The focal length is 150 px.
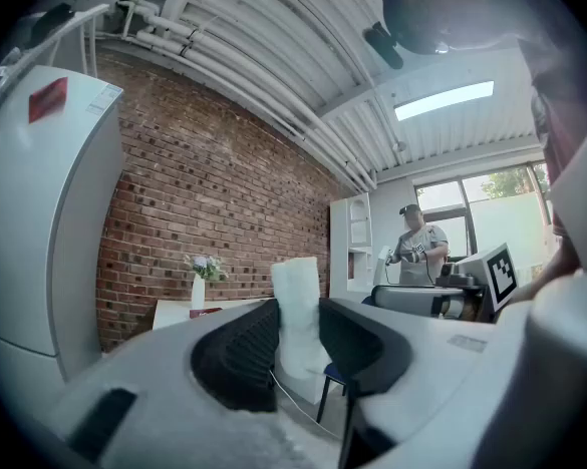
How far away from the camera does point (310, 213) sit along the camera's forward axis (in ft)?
5.976

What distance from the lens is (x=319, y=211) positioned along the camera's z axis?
1973 millimetres

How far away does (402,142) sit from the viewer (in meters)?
1.487

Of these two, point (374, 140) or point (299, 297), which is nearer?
point (299, 297)

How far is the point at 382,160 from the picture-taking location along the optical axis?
239.4cm

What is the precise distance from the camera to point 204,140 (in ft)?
3.194

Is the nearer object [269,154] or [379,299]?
[379,299]

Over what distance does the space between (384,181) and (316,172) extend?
162.8cm

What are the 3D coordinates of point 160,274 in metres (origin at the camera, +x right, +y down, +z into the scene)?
(-0.813, 0.251, 0.736)

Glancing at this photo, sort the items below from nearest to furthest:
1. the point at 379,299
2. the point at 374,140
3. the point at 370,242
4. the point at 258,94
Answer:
the point at 379,299 < the point at 258,94 < the point at 370,242 < the point at 374,140

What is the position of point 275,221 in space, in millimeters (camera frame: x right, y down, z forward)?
(-172, -119, 1426)

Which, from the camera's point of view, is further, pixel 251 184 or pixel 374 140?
pixel 374 140

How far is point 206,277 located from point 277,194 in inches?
39.73

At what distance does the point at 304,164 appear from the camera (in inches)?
72.96

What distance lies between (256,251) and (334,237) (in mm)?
1077

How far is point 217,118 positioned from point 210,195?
29.33 inches

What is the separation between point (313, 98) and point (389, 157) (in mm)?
1753

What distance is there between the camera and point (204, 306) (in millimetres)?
825

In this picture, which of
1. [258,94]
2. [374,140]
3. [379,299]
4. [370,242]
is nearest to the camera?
[379,299]

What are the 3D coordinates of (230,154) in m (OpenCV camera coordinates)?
(-0.538, -0.676, 1.135)

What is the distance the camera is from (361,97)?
1.209 metres

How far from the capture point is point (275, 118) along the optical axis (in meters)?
1.337

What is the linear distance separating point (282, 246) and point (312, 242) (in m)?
0.472
